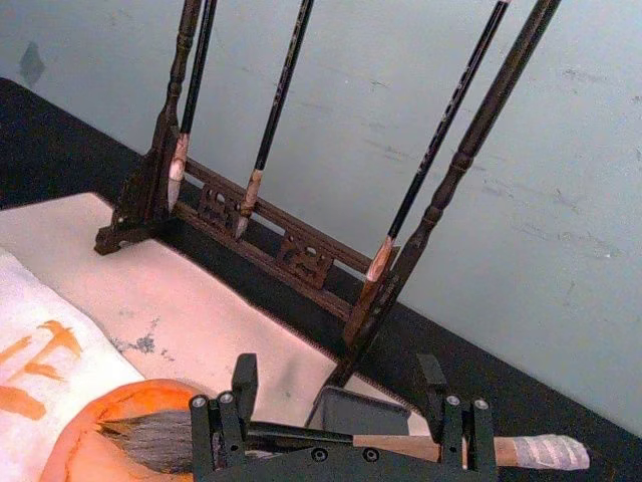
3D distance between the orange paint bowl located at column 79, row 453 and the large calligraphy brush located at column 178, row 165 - 23.5 cm
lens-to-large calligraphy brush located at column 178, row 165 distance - 35.7 cm
